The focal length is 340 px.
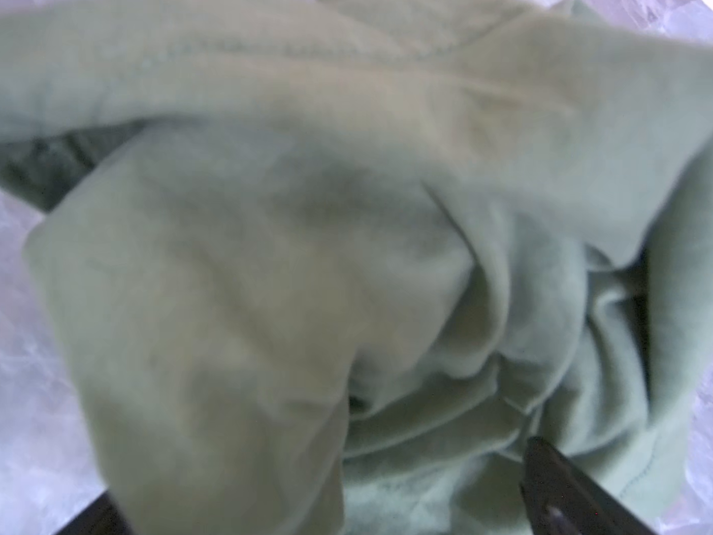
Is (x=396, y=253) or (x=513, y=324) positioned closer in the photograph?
(x=396, y=253)

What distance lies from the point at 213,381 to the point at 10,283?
0.130 metres

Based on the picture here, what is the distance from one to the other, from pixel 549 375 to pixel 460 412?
0.095ft

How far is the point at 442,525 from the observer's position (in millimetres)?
116

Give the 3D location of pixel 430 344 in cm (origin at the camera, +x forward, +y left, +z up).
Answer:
(7.4, -1.6, -1.6)

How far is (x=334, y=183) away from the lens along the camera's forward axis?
64 mm

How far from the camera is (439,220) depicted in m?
0.068

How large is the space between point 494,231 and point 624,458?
0.080m

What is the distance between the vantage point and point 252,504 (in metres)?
0.062

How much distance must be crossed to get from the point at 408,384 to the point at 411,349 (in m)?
0.038

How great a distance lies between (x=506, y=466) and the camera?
11.3cm

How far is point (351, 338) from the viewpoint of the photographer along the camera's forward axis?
0.199ft

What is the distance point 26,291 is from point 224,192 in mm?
123

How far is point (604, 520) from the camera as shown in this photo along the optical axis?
66 mm

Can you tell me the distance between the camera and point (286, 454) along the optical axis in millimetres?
62

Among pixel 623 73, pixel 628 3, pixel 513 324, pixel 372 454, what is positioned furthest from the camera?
pixel 628 3

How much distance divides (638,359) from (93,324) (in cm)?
12.3

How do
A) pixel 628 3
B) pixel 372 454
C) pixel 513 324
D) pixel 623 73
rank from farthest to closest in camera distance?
pixel 628 3 > pixel 372 454 > pixel 513 324 > pixel 623 73

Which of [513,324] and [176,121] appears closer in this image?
[176,121]

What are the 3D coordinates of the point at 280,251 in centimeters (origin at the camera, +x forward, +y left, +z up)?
(6.2, 1.4, 0.3)

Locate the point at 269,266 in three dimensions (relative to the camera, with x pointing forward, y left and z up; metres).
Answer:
(0.061, 0.016, 0.000)

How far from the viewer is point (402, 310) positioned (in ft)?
0.217

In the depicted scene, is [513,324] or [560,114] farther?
[513,324]
